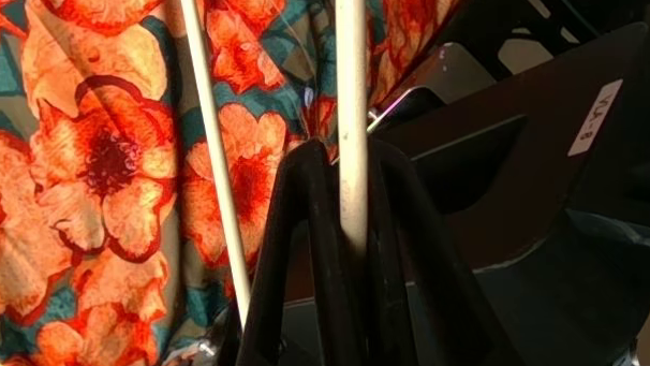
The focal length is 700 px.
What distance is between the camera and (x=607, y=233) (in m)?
0.240

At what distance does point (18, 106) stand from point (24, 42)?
3.3 cm

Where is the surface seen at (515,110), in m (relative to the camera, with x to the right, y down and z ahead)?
(0.089, -0.035, 0.339)

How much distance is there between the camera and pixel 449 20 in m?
0.568

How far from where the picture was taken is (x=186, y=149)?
411 mm

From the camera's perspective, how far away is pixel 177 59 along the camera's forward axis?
1.323ft

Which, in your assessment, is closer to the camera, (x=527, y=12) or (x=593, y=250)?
(x=593, y=250)

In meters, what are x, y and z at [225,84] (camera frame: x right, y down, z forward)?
(-0.063, -0.061, 0.430)

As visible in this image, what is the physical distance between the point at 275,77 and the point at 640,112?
0.235m

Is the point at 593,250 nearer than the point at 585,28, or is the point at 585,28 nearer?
the point at 593,250

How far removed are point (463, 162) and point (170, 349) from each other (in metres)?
0.213

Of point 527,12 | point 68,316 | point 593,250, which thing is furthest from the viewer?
point 527,12

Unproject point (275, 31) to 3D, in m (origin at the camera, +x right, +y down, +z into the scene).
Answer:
(-0.033, -0.095, 0.437)

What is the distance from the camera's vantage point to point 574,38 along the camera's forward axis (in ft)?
2.004

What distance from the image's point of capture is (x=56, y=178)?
0.355 meters

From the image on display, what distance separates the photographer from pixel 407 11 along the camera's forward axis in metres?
0.533

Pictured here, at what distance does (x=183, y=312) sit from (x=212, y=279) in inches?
1.08

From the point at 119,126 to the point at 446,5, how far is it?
0.993 feet

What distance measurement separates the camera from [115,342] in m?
0.386

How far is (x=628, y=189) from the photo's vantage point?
248mm

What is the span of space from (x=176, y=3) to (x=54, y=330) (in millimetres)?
196

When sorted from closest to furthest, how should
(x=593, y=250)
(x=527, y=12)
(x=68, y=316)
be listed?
(x=593, y=250)
(x=68, y=316)
(x=527, y=12)
